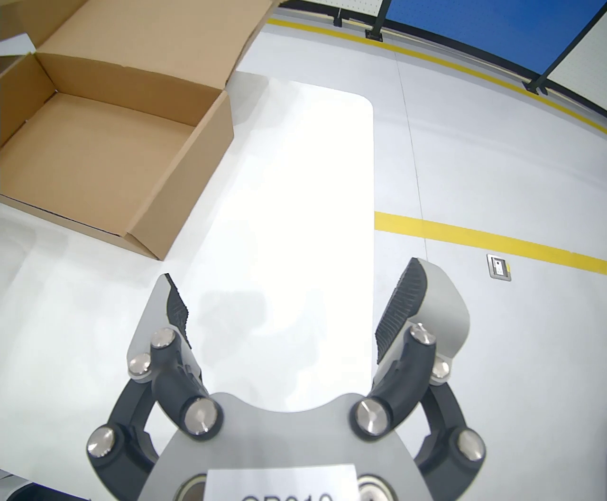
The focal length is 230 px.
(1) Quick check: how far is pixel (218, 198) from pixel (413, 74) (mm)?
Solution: Looks like 1742 mm.
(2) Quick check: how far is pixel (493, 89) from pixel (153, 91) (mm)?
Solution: Looks like 2185 mm.
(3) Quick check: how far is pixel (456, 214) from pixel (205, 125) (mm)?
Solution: Looks like 1148 mm.
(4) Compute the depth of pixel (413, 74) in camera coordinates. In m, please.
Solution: Looks like 1.383 m.
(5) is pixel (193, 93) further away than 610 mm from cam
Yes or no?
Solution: no
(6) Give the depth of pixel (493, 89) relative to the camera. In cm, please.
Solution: It's about 147.3 cm away.
